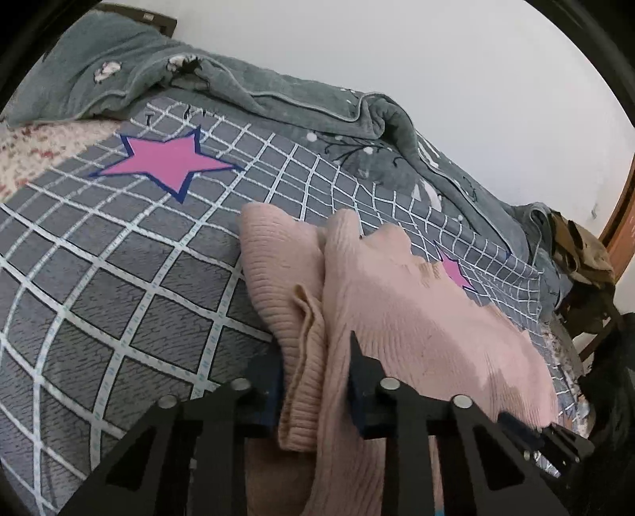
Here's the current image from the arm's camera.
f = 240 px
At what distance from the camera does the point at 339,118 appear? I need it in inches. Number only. 16
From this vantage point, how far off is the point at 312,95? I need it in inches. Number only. 15
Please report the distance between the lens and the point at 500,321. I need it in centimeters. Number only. 27
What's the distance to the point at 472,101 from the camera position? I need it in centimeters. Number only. 57
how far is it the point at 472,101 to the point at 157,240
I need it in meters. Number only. 1.00
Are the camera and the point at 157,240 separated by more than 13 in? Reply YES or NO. NO.
